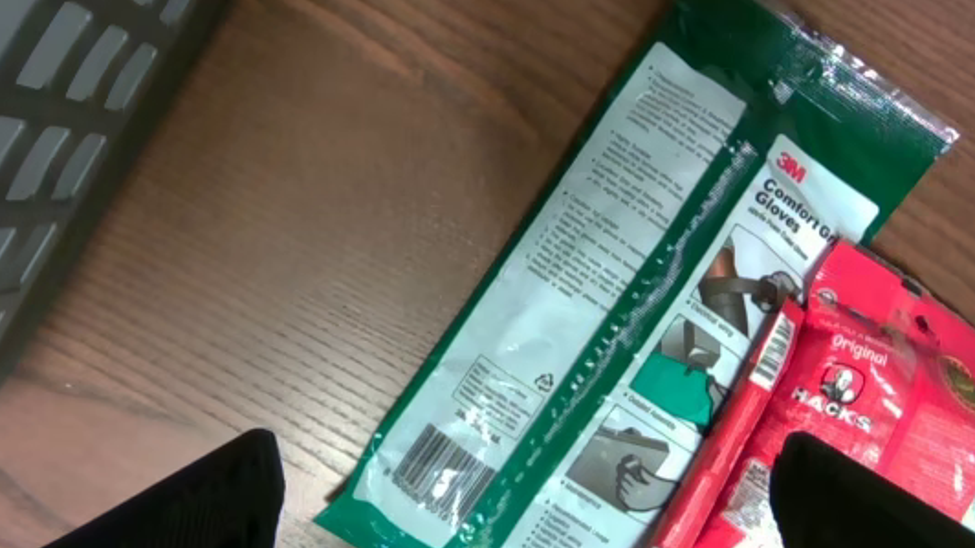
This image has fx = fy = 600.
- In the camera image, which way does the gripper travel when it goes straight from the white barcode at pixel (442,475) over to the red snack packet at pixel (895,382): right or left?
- right
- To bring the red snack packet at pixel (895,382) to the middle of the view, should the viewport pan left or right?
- right
